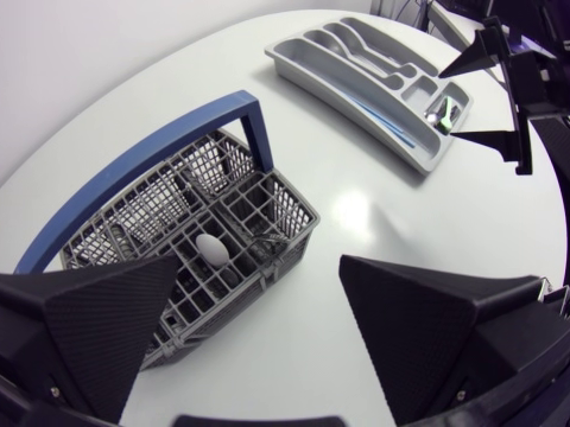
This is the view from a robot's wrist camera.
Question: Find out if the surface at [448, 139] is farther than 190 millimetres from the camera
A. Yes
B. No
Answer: A.

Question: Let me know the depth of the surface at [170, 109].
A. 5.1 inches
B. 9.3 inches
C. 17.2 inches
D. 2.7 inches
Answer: C.

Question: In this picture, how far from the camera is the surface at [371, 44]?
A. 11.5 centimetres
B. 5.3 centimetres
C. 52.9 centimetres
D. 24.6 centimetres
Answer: C.

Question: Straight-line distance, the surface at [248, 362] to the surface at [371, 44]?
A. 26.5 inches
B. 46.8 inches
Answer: A.

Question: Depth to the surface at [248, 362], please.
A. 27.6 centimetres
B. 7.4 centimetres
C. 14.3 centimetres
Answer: A.

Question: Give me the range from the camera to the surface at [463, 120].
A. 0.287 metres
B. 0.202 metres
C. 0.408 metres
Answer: C.

